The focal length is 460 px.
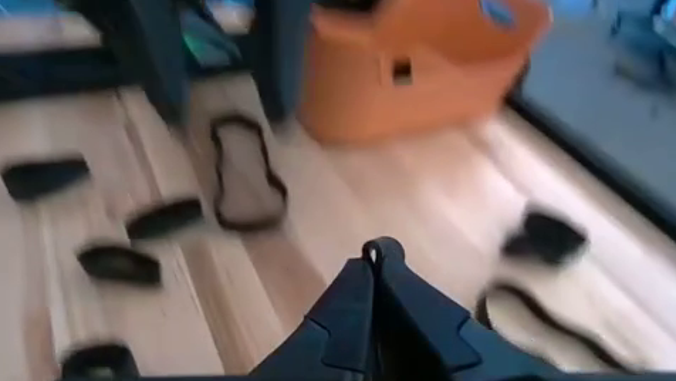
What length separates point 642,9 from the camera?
336.9 centimetres

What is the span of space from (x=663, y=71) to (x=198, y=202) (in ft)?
10.729

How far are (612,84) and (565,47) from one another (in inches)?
17.16

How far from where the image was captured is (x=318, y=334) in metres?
0.068

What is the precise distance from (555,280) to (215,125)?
1.080 feet

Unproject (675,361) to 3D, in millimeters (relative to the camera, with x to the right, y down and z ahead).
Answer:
(243, 124, 329)

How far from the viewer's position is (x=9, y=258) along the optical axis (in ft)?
1.020

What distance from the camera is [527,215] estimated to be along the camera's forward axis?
399mm

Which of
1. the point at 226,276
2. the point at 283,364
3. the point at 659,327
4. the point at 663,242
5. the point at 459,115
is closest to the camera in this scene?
the point at 283,364

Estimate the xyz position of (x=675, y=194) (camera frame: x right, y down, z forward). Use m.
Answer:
(1.412, 0.015, 1.924)

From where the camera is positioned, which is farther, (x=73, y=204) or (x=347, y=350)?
(x=73, y=204)

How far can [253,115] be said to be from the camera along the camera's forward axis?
472 millimetres

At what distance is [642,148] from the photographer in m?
2.150

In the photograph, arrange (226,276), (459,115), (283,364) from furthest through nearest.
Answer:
(459,115), (226,276), (283,364)

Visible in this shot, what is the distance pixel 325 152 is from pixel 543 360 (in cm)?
25.2

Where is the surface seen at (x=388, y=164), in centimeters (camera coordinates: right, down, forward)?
(4.8, -2.5, 44.6)

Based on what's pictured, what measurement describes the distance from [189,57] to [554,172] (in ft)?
1.322

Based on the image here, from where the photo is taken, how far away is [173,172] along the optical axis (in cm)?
39.4

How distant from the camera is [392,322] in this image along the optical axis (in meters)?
0.084

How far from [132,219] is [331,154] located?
190mm

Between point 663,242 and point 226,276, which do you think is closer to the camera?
point 226,276

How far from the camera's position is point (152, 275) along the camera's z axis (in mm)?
305

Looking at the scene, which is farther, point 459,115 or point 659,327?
point 459,115
